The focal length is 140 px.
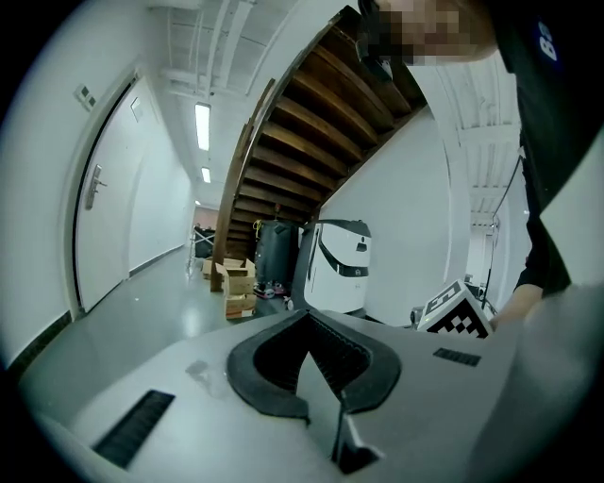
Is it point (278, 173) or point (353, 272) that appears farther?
point (278, 173)

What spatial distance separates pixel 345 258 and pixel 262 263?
118.4 cm

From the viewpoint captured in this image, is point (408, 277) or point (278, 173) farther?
point (278, 173)

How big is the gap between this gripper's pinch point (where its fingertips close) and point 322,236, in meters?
1.241

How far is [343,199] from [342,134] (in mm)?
898

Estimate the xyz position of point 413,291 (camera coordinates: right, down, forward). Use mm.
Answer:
(1009, 472, 1077)

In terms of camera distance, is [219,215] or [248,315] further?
[219,215]

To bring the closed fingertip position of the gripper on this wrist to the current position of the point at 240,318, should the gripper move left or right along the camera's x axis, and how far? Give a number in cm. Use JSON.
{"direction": "left", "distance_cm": 64.9}

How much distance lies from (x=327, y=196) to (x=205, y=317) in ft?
7.096

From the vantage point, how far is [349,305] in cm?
120.8

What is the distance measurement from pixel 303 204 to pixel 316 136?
1.122m

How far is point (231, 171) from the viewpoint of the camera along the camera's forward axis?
1.633 metres

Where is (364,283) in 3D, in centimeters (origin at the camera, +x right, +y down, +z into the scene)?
(59.9, 43.3, 131.6)

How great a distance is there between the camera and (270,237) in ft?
6.251

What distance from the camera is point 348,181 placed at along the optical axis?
1.951 metres

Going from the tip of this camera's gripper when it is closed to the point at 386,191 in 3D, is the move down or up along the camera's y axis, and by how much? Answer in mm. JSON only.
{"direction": "up", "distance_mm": 605}

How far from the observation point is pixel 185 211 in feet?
12.746

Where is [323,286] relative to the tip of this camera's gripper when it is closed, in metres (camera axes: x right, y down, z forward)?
(0.158, 0.360, 1.111)

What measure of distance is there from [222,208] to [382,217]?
1.942 metres

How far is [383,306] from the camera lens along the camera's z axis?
4.254 feet

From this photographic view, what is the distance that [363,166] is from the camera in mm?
1737

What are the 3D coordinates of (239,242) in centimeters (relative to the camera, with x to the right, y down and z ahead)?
(-139.9, 6.0, 287.0)

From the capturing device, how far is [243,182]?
1732mm

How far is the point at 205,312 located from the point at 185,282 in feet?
3.123

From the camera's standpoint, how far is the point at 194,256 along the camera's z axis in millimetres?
2448
